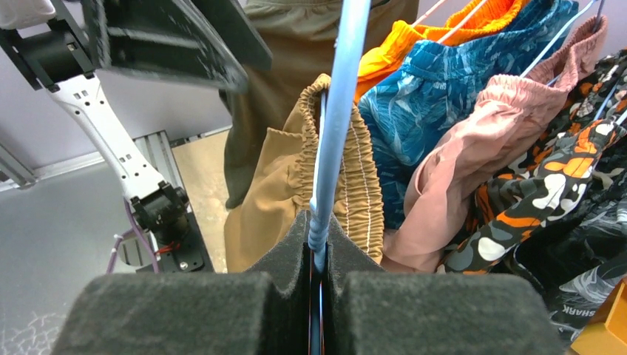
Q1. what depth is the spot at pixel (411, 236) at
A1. 15.2 in.

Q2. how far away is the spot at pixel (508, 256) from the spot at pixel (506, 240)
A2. 2.8 in.

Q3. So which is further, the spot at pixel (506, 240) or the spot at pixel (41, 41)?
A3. The spot at pixel (41, 41).

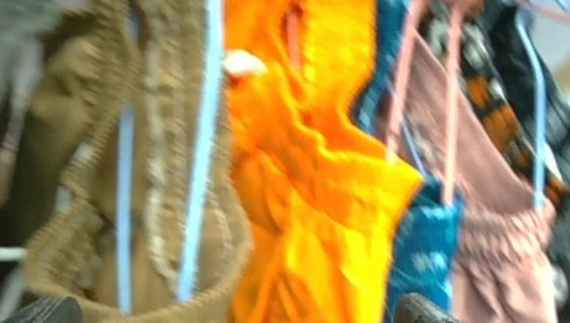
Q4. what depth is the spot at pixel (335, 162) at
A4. 13.4 in.

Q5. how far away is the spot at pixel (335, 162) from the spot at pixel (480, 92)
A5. 9.6 in.

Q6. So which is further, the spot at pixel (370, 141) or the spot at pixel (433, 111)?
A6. The spot at pixel (433, 111).

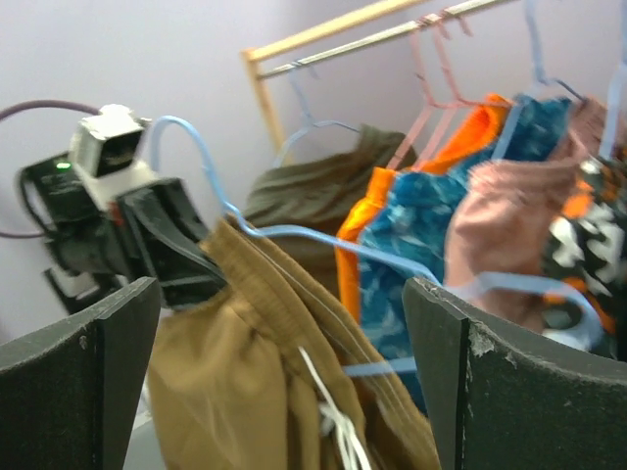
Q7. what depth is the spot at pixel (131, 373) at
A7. 4.6 in.

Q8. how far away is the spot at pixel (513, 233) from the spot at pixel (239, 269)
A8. 11.1 in.

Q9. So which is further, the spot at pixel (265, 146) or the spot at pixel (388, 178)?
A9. The spot at pixel (265, 146).

